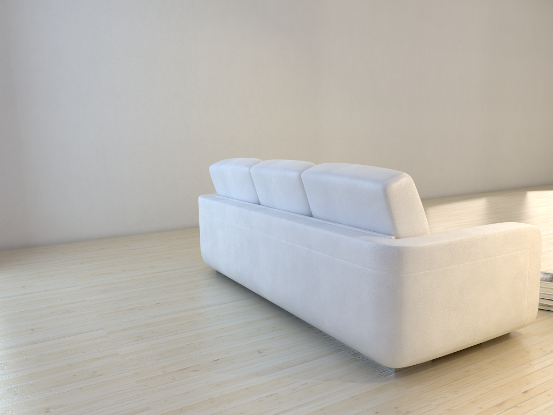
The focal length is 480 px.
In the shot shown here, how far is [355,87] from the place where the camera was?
251 inches

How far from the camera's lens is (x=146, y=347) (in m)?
2.32

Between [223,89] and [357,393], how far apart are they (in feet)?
13.9

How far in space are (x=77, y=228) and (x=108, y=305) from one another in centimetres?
216

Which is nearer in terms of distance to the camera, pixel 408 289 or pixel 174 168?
pixel 408 289

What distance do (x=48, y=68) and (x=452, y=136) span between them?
18.7 feet

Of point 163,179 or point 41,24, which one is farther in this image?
point 163,179

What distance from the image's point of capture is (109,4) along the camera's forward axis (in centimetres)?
473

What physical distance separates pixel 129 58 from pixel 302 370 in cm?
395

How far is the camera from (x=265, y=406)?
1788 mm

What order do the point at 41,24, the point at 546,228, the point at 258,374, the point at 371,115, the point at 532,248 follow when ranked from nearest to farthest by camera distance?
the point at 258,374, the point at 532,248, the point at 41,24, the point at 546,228, the point at 371,115

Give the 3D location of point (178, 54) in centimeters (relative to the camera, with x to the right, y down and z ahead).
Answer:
(-105, -163, 513)

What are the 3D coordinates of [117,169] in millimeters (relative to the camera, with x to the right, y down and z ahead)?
(-1644, -393, 4949)

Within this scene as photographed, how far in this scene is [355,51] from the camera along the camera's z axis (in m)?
6.30

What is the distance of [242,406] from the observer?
5.87ft

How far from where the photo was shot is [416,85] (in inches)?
273

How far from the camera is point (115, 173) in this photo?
195 inches

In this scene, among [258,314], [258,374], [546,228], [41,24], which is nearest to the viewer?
[258,374]

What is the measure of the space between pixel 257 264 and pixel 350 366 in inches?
35.4

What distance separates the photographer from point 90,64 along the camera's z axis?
4706 mm

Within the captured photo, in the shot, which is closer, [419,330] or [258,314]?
[419,330]

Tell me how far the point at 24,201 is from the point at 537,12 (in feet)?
27.4

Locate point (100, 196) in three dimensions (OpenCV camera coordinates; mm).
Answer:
(-1798, -113, 4898)
